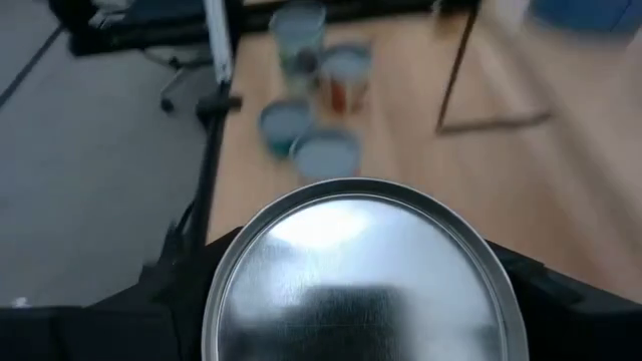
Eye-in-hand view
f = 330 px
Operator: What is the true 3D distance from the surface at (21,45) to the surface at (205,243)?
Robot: 301.9cm
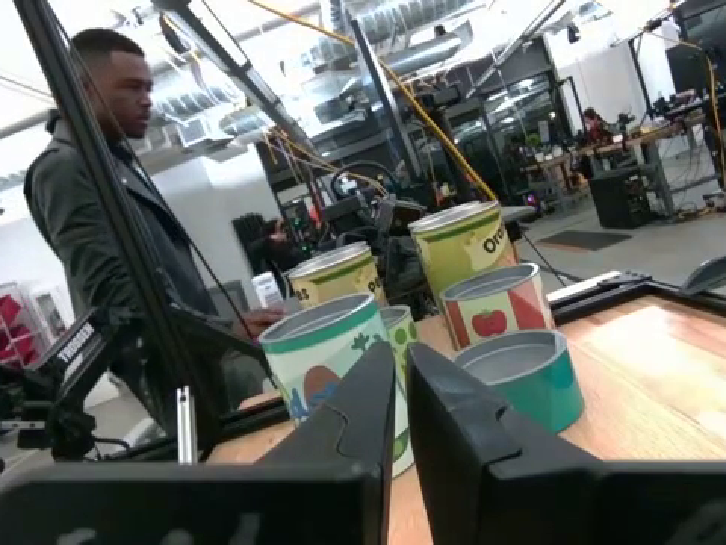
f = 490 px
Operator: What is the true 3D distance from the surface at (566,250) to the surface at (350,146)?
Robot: 257.4cm
